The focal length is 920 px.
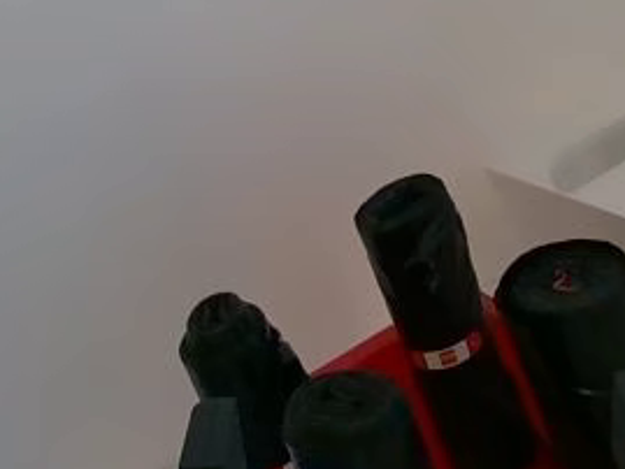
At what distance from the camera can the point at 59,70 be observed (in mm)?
481

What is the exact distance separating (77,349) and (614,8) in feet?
1.354

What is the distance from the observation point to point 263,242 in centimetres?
56.0

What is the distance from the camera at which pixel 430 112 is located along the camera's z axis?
0.580 meters

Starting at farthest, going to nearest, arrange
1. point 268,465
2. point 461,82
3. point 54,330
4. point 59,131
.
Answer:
point 461,82 > point 54,330 > point 59,131 > point 268,465

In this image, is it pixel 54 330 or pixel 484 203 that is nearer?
pixel 54 330

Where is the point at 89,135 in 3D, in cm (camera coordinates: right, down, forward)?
(-11.9, -5.4, 49.8)

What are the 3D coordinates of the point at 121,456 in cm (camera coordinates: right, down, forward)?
(-11.0, 12.7, 56.4)

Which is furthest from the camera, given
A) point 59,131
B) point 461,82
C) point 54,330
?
point 461,82

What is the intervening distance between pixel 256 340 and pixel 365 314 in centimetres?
24.3

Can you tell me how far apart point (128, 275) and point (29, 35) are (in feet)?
0.471

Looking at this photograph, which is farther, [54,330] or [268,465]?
[54,330]

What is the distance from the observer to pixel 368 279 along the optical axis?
598mm

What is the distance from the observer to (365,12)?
1.775 ft

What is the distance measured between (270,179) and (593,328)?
28.0 cm

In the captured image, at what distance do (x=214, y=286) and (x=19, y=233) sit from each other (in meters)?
0.116

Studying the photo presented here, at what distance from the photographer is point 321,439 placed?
286mm

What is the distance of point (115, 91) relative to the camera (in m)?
0.496

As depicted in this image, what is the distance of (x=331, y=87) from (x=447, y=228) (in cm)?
17.6

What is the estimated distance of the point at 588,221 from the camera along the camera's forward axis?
45.6 centimetres

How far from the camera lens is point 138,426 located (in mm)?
563

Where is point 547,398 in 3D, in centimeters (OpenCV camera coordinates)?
(8.2, 5.6, 32.2)
